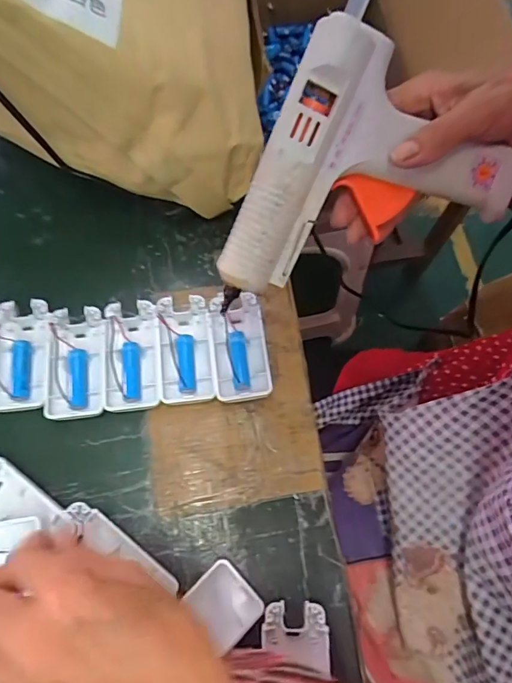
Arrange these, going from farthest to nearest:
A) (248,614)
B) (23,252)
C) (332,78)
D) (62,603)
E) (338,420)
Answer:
(338,420) → (23,252) → (248,614) → (332,78) → (62,603)

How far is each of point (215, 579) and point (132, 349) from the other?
0.610 feet

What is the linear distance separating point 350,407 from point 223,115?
32.8cm

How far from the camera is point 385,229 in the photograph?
317 mm

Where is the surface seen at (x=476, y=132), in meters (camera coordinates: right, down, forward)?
(0.134, -0.128, 0.273)

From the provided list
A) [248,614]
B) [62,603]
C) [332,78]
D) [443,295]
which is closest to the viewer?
[62,603]

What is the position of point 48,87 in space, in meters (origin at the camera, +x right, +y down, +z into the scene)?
(-0.145, -0.177, 0.306)

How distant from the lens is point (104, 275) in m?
0.408

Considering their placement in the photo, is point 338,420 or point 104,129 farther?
point 338,420

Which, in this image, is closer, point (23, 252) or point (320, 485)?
point (320, 485)

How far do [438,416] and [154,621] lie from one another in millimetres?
235

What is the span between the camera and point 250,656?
22.8 centimetres

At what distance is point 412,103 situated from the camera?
0.285m

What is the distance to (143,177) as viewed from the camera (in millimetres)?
374

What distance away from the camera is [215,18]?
2.821ft

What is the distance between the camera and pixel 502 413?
313mm

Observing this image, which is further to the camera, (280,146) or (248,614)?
(248,614)

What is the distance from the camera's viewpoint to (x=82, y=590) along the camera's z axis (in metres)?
0.202

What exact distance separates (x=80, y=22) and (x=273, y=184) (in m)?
0.176

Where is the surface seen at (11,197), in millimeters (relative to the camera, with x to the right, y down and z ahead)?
(-243, -144, 438)

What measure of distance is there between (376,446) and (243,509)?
0.179 meters

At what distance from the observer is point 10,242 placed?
42.4cm

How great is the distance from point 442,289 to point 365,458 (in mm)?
825
